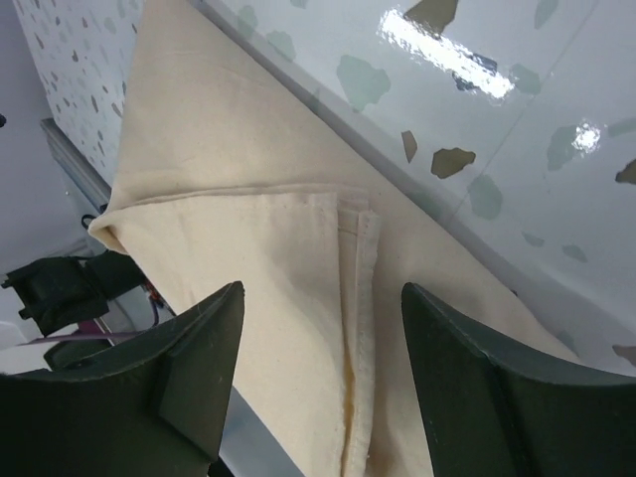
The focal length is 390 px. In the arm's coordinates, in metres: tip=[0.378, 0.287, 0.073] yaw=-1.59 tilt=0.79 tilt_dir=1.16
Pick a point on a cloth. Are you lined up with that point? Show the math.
Cloth: at (213, 126)
Going straight down, the gripper lands at: (329, 286)
Offset right in the picture: about -0.091 m
Offset up in the picture: about 0.039 m
Picture right, in the arm's axes = (cos(yaw), sin(yaw)) = (cos(-1.59), sin(-1.59)) = (-0.019, -1.000)
Picture up, in the arm's axes = (-sin(yaw), cos(yaw)) = (1.000, -0.019)
Move = offset right * picture right + offset up * picture up = -0.091 * (-0.019, -1.000) + 0.039 * (1.000, -0.019) = (0.041, 0.090) m
New position = tip + move = (0.378, 0.287) + (0.041, 0.090) = (0.419, 0.377) m
Length of the move = sqrt(0.041^2 + 0.090^2) = 0.099 m
Lined up (within 0.02 m)? 0.099 >= 0.02, so no
